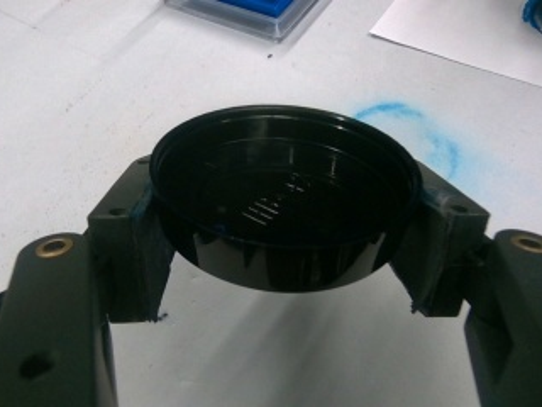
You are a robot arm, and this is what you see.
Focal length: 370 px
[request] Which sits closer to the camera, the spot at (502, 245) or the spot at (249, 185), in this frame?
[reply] the spot at (502, 245)
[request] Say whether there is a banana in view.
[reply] No, there is no banana in view.
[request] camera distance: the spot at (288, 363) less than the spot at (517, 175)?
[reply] yes
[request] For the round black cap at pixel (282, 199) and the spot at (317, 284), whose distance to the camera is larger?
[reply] the round black cap at pixel (282, 199)
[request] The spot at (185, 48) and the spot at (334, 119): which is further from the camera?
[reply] the spot at (185, 48)
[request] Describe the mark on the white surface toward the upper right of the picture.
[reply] It is a curved, smudged blue stain.
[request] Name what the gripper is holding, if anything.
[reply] A round black cap
